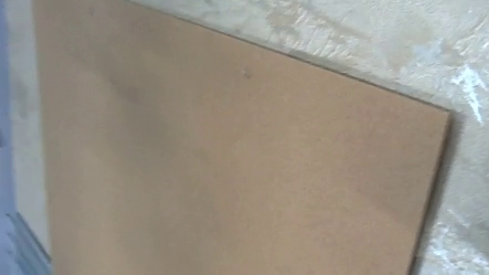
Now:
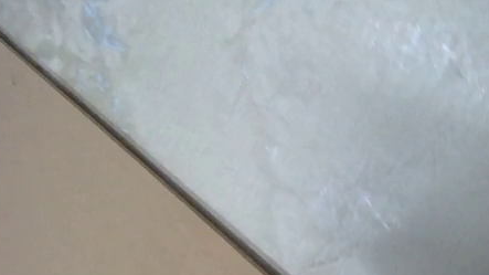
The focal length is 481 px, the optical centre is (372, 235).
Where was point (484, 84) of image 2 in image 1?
out of view
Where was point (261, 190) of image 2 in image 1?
out of view
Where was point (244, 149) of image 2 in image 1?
out of view
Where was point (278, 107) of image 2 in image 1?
out of view
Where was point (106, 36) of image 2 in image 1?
out of view
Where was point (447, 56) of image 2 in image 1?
out of view
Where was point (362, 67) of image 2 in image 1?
out of view
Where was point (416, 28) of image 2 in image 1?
out of view
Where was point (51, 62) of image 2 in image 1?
out of view
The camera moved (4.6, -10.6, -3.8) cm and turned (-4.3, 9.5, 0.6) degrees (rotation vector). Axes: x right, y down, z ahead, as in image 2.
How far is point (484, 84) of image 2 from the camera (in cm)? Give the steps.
Same point in image 1: out of view, so can't triangulate
Depth by eye: about 13.1 cm
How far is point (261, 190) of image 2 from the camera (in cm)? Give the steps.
Same point in image 1: out of view, so can't triangulate
Depth by eye: about 18.3 cm
